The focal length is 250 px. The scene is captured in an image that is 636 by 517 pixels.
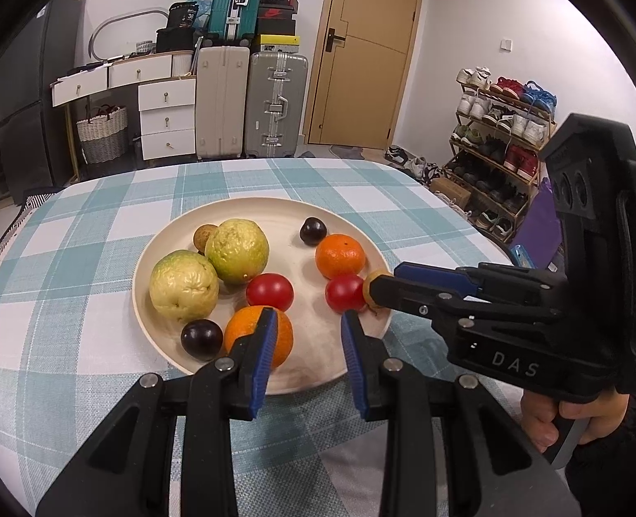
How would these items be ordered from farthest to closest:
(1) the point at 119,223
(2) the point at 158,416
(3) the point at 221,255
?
(1) the point at 119,223 > (3) the point at 221,255 > (2) the point at 158,416

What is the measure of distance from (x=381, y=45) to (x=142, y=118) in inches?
83.31

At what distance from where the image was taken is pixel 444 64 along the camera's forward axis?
1.595m

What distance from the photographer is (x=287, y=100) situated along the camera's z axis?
1404mm

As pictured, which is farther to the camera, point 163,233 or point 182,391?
point 163,233

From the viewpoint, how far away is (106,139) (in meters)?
1.071

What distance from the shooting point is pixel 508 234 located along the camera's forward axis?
136.0 centimetres

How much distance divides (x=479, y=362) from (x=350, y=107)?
2.493 metres

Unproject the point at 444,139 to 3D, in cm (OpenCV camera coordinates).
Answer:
(114.2, -105.1, 189.8)

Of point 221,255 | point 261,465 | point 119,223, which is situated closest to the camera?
point 261,465

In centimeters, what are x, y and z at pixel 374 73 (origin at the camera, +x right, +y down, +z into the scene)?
(55.3, -173.7, 188.7)

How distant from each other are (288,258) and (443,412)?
0.670ft

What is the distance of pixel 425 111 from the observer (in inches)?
78.61

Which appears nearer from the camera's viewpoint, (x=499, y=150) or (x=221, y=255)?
(x=221, y=255)

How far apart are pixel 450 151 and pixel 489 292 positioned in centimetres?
224.6

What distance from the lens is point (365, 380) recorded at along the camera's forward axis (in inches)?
2.96

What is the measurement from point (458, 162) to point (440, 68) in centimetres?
98.7

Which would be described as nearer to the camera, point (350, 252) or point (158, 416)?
point (158, 416)

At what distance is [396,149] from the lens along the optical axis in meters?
2.392

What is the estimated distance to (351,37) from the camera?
157.4 centimetres

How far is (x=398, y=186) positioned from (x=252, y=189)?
11.22 inches

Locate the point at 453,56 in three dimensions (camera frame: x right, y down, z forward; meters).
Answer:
(1.237, -1.777, 1.474)

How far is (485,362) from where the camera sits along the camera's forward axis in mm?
83
